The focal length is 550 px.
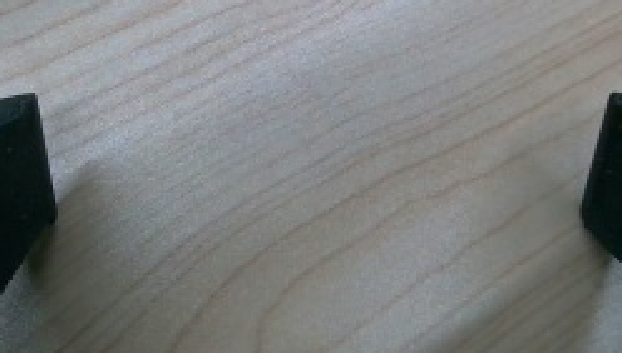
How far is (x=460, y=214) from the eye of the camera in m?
0.10

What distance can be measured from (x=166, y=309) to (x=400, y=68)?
0.208ft

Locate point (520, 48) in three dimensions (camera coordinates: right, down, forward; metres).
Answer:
(0.043, -0.026, 0.112)

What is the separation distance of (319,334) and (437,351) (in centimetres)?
2.0

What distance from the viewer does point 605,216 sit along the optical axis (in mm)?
89

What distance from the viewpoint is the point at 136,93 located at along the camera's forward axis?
0.342ft

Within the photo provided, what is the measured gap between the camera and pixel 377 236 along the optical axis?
0.10m

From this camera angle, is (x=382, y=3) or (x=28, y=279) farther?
(x=382, y=3)

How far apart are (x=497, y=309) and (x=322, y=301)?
30 mm

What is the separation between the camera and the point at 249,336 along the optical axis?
0.305 feet

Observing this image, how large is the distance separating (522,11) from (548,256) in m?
0.05

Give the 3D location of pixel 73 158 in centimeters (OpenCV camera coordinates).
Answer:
(-4.5, -0.3, 10.0)

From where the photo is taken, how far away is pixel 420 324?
0.10 meters

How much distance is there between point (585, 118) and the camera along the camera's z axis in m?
0.11

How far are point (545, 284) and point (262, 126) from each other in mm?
58

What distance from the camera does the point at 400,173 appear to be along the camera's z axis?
0.10 meters

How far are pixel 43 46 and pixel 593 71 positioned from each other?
0.11 meters

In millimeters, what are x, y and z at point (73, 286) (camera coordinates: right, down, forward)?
(-41, 19, 93)

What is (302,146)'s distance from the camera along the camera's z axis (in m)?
0.10
